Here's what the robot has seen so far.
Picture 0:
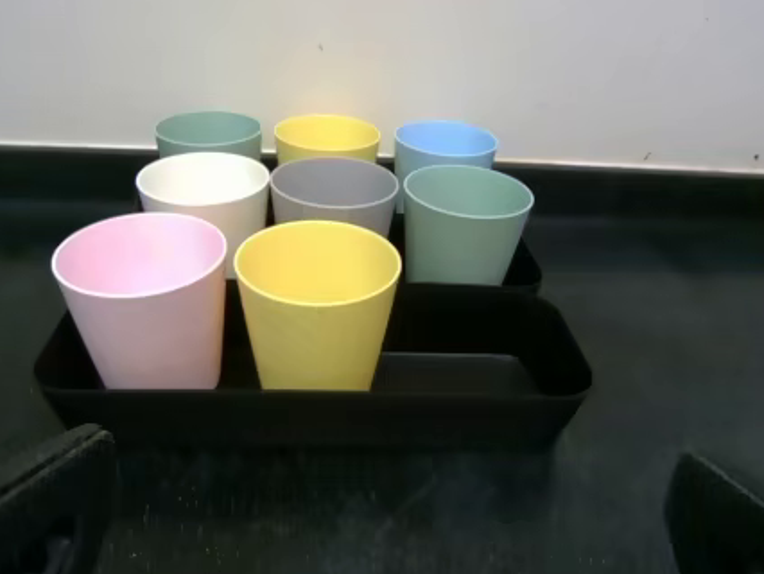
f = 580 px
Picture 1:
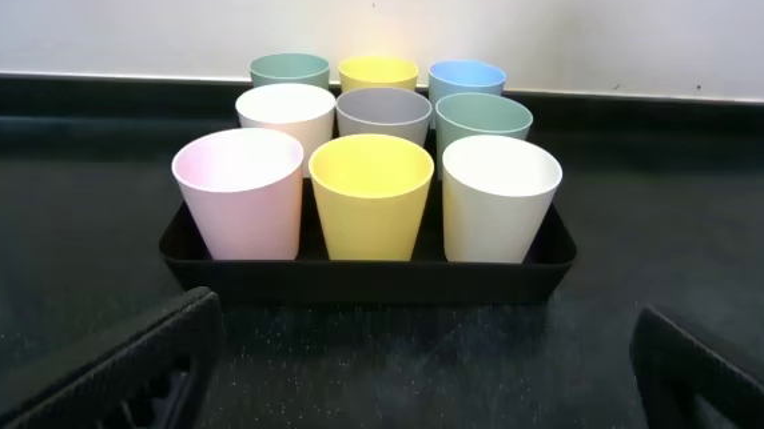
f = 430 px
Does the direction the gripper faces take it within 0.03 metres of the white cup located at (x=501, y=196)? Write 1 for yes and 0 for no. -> 0
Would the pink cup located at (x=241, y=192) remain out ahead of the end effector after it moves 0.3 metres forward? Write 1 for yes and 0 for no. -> 0
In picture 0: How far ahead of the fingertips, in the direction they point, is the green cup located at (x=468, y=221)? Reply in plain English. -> That'd be 0.243 metres.
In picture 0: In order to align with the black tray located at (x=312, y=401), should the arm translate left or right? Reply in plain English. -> For the black tray located at (x=312, y=401), it's left.
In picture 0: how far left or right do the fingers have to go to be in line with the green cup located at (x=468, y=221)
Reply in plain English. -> Just about 0.044 metres right.
